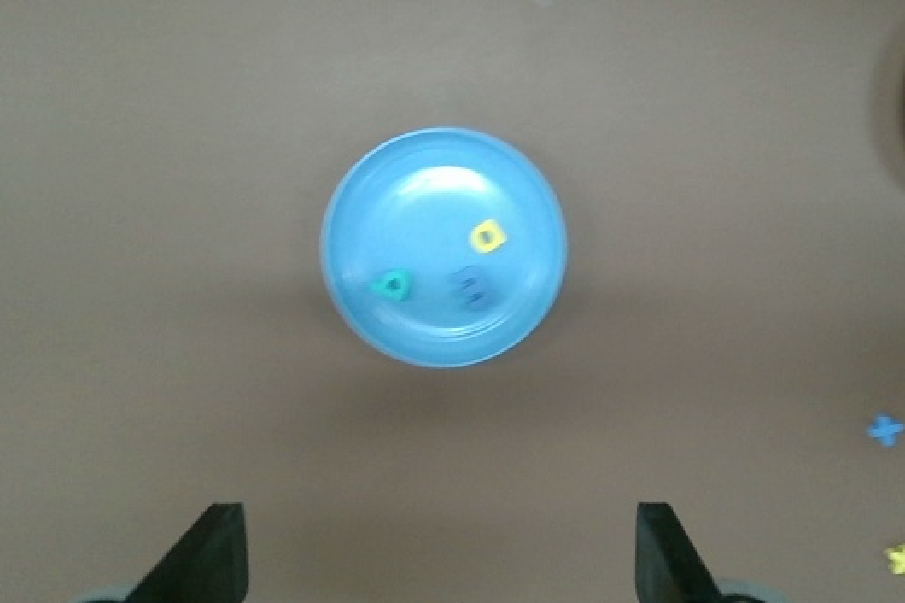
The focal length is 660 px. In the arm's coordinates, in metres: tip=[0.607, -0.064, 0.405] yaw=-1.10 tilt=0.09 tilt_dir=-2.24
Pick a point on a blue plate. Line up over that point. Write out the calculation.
Blue plate: pixel (443, 238)
Spot straight below the gripper: (455, 260)
Offset right in the picture ≈ -0.010 m
Offset up in the picture ≈ 0.018 m
Picture right, in the arm's axes = (cos(yaw), sin(yaw)) = (cos(-1.10), sin(-1.10)) = (0.454, -0.891)
Picture up, in the arm's axes = (-sin(yaw), cos(yaw)) = (0.891, 0.454)
Move = offset right * picture right + offset up * picture up = -0.010 * (0.454, -0.891) + 0.018 * (0.891, 0.454) = (0.011, 0.017) m
Target = tip + move = (0.607, -0.064) + (0.011, 0.017) = (0.618, -0.047) m
Length of the move = sqrt(0.011^2 + 0.017^2) = 0.02025 m
Already lined up (within 0.02 m)? 0.02025 >= 0.02, so no
